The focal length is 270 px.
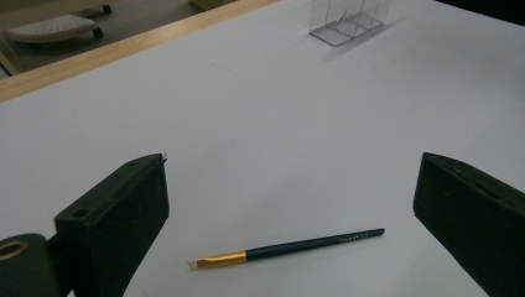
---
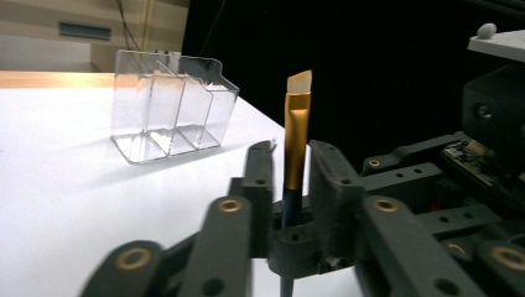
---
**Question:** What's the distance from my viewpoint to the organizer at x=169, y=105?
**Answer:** About 27.0 centimetres

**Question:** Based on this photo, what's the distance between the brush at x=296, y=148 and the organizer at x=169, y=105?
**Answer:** About 21.6 centimetres

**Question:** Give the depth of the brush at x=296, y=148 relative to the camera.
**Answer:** About 8.6 centimetres

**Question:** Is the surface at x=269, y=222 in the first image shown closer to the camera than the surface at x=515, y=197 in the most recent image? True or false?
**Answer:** False

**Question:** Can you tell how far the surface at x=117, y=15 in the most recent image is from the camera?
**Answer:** About 126.6 centimetres

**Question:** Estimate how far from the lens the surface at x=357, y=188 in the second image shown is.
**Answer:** About 7.3 centimetres

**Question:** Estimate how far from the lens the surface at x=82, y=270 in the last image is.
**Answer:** About 17.9 centimetres

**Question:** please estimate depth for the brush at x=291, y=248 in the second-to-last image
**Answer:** About 20.0 centimetres

